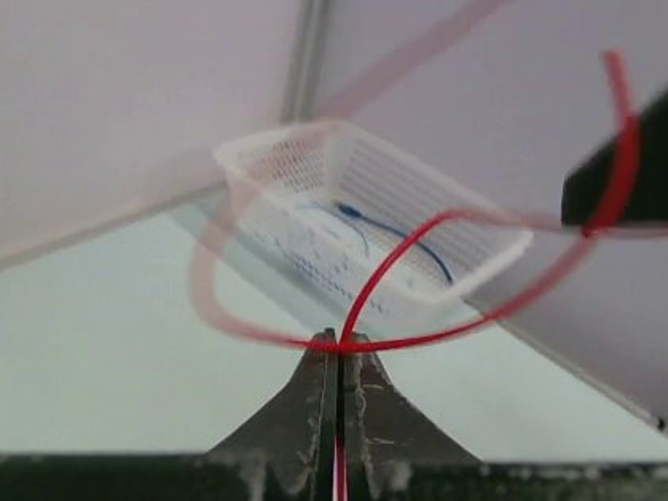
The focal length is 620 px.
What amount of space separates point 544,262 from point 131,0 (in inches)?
22.47

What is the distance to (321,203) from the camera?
2.988ft

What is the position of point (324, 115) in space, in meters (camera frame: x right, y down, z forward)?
(-0.014, -0.202, 0.945)

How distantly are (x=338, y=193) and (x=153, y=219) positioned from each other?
274 mm

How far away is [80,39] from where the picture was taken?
0.64 m

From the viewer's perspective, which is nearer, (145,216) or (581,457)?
(581,457)

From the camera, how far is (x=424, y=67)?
815 mm

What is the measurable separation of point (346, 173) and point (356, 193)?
35mm

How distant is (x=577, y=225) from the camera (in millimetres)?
159

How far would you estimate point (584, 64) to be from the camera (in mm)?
690

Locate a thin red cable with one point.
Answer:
(448, 335)

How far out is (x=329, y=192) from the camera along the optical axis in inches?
36.69

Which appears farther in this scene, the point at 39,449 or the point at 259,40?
the point at 259,40

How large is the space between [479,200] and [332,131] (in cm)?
23.8

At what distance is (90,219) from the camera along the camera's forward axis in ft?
2.54

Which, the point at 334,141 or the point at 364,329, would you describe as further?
the point at 334,141

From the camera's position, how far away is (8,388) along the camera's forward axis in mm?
551

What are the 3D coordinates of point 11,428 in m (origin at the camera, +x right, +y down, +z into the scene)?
(-0.270, 0.149, 0.519)
